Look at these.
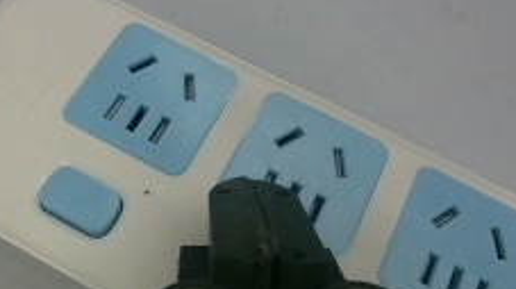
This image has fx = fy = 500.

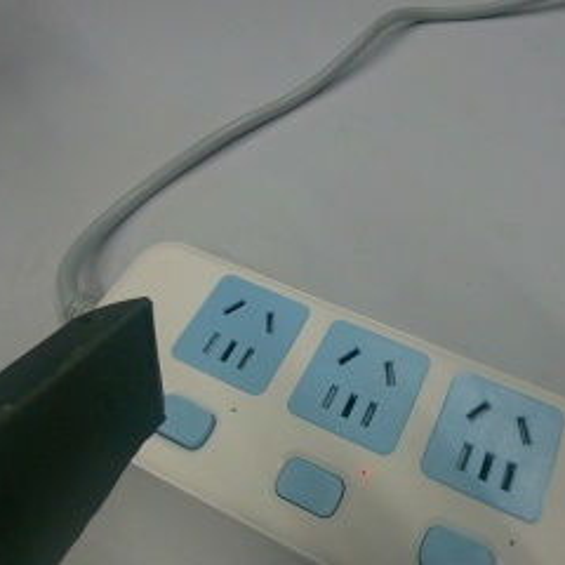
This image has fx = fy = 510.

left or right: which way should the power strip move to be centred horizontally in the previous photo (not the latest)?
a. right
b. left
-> a
